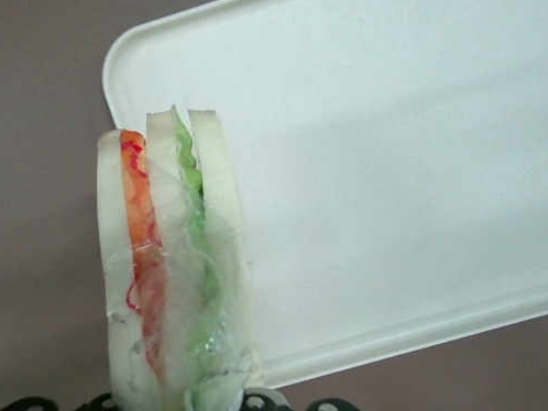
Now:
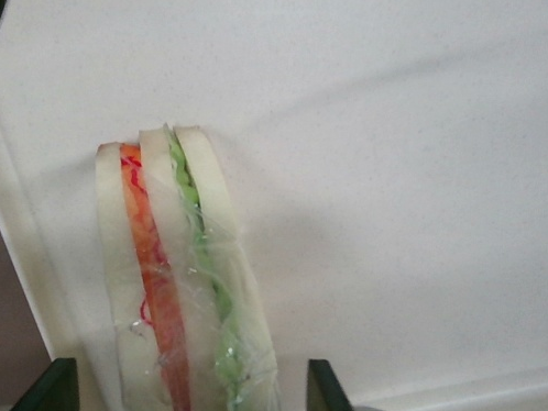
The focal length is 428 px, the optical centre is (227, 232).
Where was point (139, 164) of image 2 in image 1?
moved
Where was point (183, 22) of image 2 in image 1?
[267, 86]
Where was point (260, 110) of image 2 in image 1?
[315, 139]
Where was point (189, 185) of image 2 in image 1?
moved
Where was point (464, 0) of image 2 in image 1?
[438, 71]
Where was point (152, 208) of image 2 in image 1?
moved
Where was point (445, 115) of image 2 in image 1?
[429, 140]
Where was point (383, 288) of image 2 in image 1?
[394, 250]
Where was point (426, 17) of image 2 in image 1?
[416, 81]
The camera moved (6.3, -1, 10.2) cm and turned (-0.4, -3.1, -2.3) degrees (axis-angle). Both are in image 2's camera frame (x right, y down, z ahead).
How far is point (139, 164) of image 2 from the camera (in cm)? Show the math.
In image 1: it moved, so can't triangulate
Depth ≈ 16.4 cm
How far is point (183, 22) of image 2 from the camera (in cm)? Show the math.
In image 1: (267, 86)
Lens distortion: small
With the camera's turn undone = (267, 86) rotated by (0.4, 3.1, 2.3) degrees = (297, 84)
Shift in x = 297 - 183 = 114 px
Pixels from centre = 297 - 227 = 70 px
Depth = (focal length * move right - pixels from centre * move ahead) / shift = (428 * 6.3 - 70 * 10.2) / 114 = (2696.4 - 714) / 114 = 1982.4 / 114 = 17.4 cm
